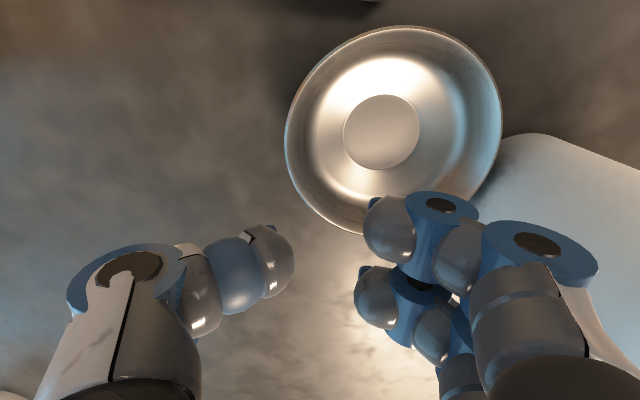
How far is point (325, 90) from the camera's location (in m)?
0.23

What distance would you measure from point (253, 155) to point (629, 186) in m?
0.26

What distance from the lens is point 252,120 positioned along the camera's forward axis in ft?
0.85

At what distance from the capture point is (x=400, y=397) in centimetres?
45.3

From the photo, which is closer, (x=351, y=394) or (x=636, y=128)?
(x=636, y=128)

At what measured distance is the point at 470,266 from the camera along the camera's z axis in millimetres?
73

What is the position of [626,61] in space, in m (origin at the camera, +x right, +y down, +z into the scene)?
(0.245, -0.111, 0.233)

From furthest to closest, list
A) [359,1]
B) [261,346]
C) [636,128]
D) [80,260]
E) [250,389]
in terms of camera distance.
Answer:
[250,389]
[261,346]
[80,260]
[636,128]
[359,1]

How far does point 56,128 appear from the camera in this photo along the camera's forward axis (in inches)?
10.53

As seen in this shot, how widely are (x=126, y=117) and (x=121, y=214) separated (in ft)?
0.35

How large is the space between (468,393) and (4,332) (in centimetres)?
59.1

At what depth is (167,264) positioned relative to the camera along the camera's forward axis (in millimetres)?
78

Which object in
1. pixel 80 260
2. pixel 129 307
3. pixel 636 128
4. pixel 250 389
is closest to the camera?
pixel 129 307

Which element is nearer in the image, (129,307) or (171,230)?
(129,307)

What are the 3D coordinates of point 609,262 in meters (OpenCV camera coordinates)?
(0.137, 0.030, 0.138)

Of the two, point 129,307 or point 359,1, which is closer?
point 129,307

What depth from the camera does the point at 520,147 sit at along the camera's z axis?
9.23 inches

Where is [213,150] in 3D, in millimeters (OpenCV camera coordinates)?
(-100, -47, 274)

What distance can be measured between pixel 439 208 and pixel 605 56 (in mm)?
268

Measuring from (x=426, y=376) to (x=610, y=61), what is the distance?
1.393ft

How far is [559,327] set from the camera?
0.05 meters

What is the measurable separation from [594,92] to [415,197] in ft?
0.88

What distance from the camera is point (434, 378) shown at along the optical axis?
1.409 feet
